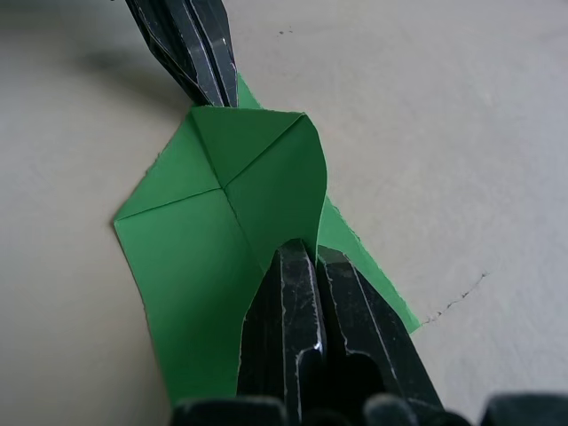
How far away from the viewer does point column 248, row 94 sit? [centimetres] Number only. 15.0
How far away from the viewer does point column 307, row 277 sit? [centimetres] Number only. 7.2
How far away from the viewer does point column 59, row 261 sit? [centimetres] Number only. 10.1
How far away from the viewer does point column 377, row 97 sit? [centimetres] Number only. 15.5
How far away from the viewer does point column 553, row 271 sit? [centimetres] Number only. 11.5
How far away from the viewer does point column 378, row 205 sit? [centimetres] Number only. 12.4
